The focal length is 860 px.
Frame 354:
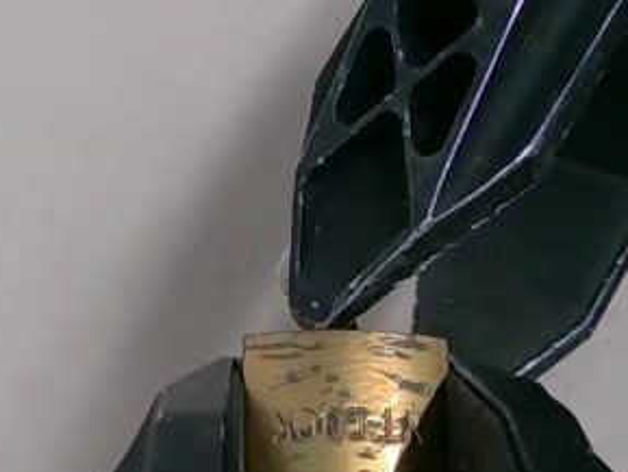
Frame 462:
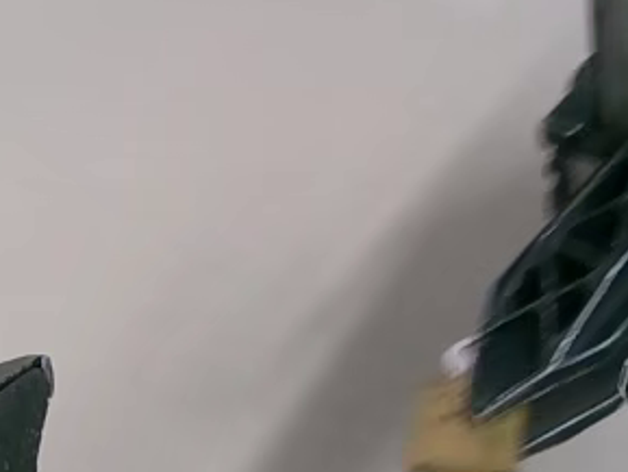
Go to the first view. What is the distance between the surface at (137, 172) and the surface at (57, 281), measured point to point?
about 1.8 in
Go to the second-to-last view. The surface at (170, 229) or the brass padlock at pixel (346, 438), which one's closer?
the brass padlock at pixel (346, 438)
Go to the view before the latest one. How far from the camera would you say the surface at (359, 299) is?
about 3.8 in
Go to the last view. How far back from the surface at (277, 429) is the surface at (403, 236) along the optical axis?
about 2.8 in
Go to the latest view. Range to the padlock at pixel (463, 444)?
about 5.6 in
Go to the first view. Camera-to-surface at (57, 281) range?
about 9.5 in
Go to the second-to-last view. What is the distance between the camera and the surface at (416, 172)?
about 3.6 in
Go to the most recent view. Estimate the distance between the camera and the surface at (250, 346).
about 11.8 in
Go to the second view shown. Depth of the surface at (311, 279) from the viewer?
about 12.9 in
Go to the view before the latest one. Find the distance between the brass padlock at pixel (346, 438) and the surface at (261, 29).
about 9.5 in
